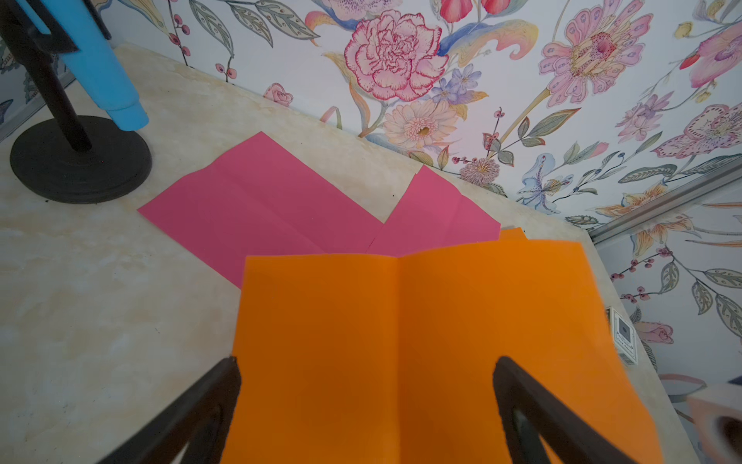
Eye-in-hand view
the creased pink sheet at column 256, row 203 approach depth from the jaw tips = 0.27 m
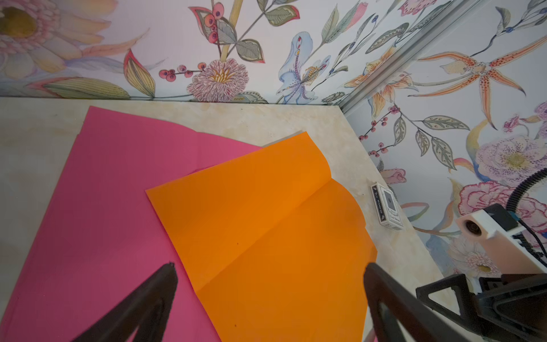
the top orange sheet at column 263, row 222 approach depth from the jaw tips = 0.12 m
